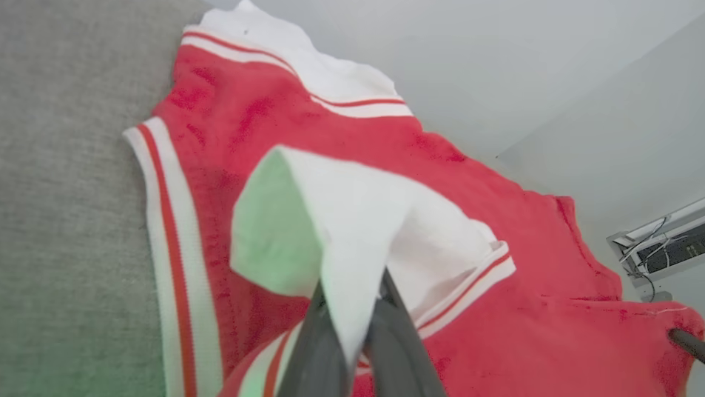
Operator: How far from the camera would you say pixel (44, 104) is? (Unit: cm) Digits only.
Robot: 15.3
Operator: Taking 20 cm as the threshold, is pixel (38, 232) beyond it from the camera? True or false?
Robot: False.
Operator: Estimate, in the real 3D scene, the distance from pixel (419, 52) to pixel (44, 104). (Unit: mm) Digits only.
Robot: 460
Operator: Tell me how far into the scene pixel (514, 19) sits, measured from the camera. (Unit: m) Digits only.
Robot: 0.496
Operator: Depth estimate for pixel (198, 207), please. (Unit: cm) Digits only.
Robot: 16.0
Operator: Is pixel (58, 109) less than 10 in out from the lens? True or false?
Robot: True.
